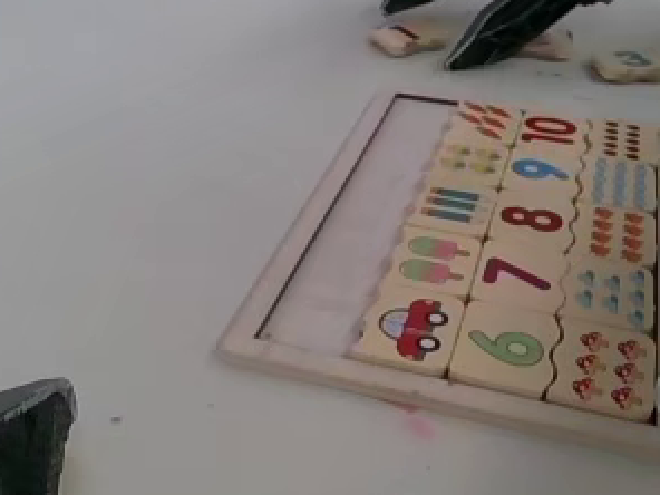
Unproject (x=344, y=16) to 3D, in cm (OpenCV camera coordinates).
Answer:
(0.7, -12.3, 48.1)

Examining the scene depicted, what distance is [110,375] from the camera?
0.239 meters

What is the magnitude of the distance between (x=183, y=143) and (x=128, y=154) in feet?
0.076

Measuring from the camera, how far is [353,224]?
1.001 ft

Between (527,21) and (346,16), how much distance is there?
0.101m

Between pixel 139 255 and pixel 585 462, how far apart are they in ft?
0.501

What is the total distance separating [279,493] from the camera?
208mm

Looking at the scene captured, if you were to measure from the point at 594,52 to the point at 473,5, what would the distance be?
7.9 cm

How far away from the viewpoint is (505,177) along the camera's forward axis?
33.6cm

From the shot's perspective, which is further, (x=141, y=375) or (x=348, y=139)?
(x=348, y=139)

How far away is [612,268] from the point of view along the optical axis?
11.36 inches

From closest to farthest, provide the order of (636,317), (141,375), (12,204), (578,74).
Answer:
(141,375) < (636,317) < (12,204) < (578,74)

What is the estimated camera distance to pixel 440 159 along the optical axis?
34.6cm

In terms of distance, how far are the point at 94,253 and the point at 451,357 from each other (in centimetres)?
12.3

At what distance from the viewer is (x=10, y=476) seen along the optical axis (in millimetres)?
78

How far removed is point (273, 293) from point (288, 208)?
0.053 metres

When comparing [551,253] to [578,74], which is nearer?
[551,253]

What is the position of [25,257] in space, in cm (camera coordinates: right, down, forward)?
(-10.0, 0.3, 28.3)

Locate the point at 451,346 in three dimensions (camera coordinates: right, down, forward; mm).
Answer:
(34, 29, 251)

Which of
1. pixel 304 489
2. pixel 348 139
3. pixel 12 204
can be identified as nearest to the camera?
pixel 304 489

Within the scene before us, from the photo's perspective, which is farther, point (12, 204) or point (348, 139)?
point (348, 139)

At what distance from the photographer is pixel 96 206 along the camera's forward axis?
0.312 metres

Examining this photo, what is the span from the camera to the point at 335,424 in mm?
228
